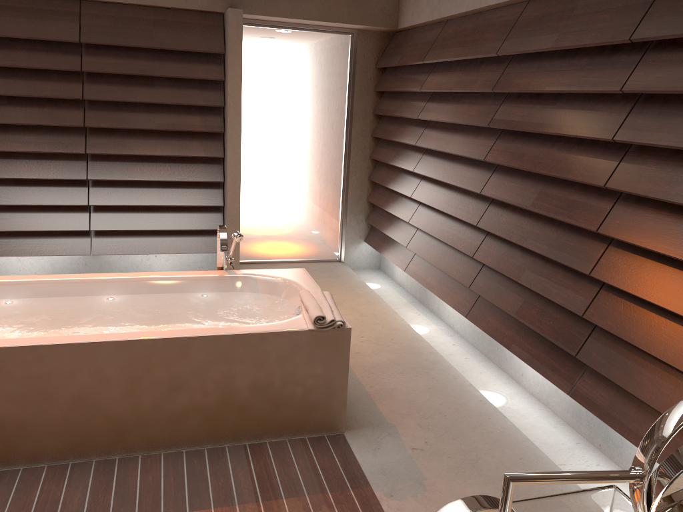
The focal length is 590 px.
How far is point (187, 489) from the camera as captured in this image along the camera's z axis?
2194 mm

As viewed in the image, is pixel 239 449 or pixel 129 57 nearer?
pixel 239 449

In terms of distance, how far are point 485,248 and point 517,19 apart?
125 cm

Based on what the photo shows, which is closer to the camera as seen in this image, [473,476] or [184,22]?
[473,476]

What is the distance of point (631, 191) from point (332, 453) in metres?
1.59

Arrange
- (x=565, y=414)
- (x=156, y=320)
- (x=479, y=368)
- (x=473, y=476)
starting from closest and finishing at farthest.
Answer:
(x=473, y=476) → (x=156, y=320) → (x=565, y=414) → (x=479, y=368)

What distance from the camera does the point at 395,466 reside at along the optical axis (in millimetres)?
2407

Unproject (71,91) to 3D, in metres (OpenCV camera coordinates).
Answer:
(-1.89, -1.15, 4.14)

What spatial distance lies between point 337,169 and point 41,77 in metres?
2.35

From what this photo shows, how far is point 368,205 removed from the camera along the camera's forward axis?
5.32m

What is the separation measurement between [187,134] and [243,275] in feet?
5.94

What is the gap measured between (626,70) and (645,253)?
0.73 metres

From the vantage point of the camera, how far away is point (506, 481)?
53cm

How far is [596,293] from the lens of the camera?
256 cm

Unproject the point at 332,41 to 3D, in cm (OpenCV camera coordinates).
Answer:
(-7, -177, 488)

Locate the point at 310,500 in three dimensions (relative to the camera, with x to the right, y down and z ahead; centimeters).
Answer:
(-11, 90, 217)

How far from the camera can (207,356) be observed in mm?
2356

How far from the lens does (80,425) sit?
229 cm

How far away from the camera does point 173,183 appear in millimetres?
4557

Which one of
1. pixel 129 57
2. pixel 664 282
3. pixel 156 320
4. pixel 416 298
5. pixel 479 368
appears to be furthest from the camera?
pixel 416 298

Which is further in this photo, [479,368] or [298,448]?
[479,368]

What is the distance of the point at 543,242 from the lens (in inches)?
113

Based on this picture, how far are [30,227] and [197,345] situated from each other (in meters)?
2.63
